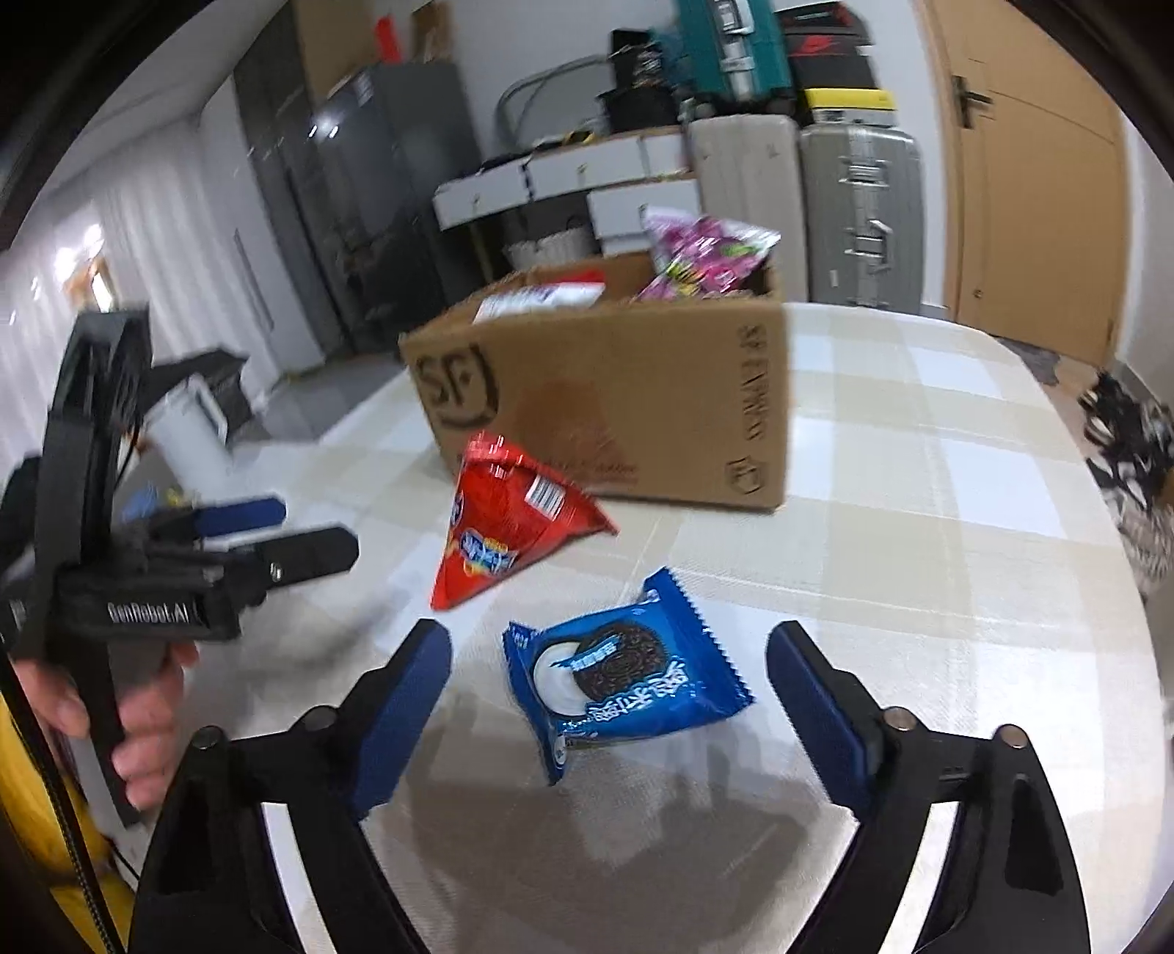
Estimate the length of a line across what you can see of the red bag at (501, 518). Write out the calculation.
Actual size ≈ 6.5 cm
Edges: (467, 444), (524, 569)
Apparent size = √((524 − 467)² + (569 − 444)²) = 137 px
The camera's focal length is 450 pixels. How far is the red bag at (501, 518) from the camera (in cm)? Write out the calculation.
Distance = focal length × actual size / apparent size = 450 × 6.5 / 137 = 21.4 cm
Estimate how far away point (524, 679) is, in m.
0.157
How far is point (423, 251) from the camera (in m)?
1.458
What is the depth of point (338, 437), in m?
0.419
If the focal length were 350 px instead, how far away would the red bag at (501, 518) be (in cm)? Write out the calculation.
Distance = focal length × actual size / apparent size = 350 × 6.5 / 137 = 16.6 cm
